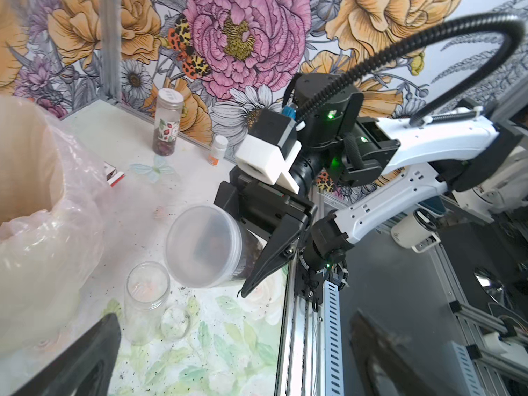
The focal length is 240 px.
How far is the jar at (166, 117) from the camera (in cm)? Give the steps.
True size ≈ 17.5 cm
Edges: (160, 155), (172, 89)
Size in the image = √((172 - 160)² + (155 - 89)²) = 67 px
Depth = focal length × true size / size in the image = 240 × 17.5 / 67 = 62.7 cm
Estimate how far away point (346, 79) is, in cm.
17.4
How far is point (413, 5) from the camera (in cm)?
50.4
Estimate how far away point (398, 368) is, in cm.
6.9
